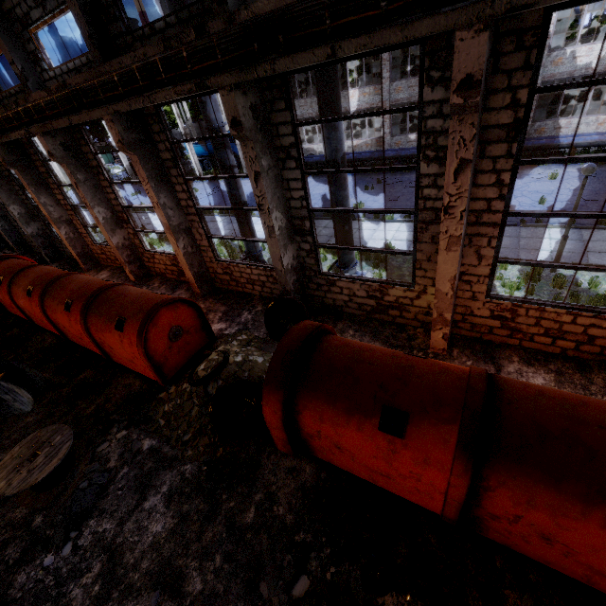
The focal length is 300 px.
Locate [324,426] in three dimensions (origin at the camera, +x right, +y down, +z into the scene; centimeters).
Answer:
(37, 217, 532)

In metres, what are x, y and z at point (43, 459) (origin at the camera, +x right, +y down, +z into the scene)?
(-5.69, 3.43, 6.64)

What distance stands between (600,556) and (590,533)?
0.40 metres

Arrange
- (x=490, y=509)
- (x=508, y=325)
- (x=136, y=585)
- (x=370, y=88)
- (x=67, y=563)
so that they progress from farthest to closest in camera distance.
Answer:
(x=370, y=88)
(x=508, y=325)
(x=67, y=563)
(x=136, y=585)
(x=490, y=509)

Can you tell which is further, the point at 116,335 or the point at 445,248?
the point at 116,335

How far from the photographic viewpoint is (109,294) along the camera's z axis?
30.4 ft

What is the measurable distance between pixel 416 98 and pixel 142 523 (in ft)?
88.2

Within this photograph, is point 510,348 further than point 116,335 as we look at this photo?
No

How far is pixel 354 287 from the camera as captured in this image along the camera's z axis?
9.02 m

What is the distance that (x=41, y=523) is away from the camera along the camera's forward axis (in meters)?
6.25

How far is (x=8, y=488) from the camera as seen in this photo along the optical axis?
623 centimetres

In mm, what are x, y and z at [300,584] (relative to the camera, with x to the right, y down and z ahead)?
(-37, 4427, 4762)

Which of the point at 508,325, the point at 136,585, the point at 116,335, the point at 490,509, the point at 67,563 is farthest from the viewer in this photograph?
the point at 116,335

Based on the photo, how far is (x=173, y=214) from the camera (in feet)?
34.4

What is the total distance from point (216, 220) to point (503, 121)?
1871cm

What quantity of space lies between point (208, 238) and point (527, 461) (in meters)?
10.5

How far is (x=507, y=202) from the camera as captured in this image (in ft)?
19.3

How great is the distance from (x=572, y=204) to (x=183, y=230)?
669 inches

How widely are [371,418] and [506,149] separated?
527 cm

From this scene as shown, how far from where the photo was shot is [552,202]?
47.1ft

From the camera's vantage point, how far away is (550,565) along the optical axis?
171 inches

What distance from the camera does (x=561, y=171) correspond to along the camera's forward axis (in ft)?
55.9

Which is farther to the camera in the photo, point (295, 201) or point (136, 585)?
point (295, 201)
